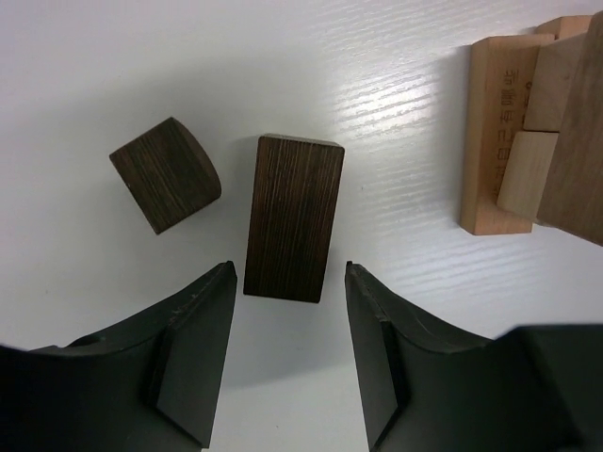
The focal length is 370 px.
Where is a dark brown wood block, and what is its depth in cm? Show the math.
Position in the image: (298, 169)
Edges: (283, 297), (302, 138)
Apparent size = √((302 - 283)² + (297 - 138)²) = 160 px
Actual size ≈ 5.9 cm
Depth = focal length × actual size / apparent size = 370 × 5.9 / 160 = 13.6 cm
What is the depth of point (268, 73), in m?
0.145
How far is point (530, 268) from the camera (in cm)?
16.8
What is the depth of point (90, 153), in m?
0.152
